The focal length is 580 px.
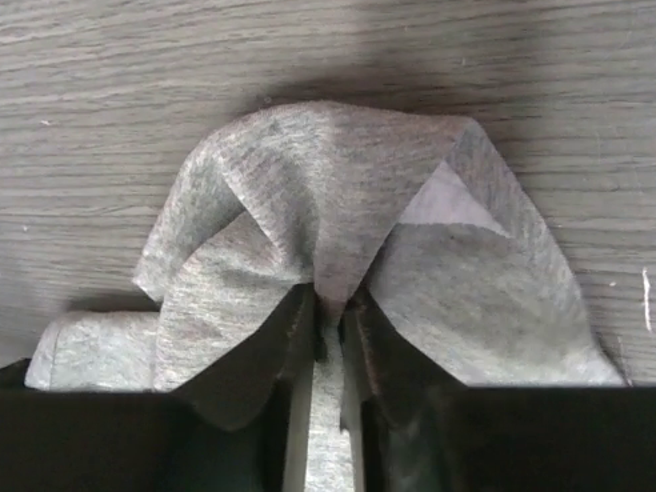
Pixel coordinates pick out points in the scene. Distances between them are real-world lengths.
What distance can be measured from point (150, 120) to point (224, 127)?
30 mm

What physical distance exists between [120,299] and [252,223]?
7.7 cm

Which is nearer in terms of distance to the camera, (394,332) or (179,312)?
(394,332)

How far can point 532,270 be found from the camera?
0.407 ft

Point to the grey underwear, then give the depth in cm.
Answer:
(340,180), 11.9 cm

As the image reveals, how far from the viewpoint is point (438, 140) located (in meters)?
0.112

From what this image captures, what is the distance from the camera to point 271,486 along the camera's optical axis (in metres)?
0.071

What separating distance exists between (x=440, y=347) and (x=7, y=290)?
0.167 m

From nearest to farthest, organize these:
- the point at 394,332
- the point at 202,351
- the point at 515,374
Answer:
the point at 394,332
the point at 515,374
the point at 202,351

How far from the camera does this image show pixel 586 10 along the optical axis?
0.101m

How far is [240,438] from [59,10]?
135 mm

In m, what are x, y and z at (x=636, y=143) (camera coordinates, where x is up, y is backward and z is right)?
(0.020, -0.110, 0.060)

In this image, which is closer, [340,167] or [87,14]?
[340,167]

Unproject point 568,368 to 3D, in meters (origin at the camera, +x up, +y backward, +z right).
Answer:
(-0.028, -0.133, 0.056)

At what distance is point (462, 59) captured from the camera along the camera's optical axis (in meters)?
0.114

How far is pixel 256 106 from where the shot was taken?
0.449ft

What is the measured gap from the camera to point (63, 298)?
0.206 metres

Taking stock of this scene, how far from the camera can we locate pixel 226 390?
0.081 metres
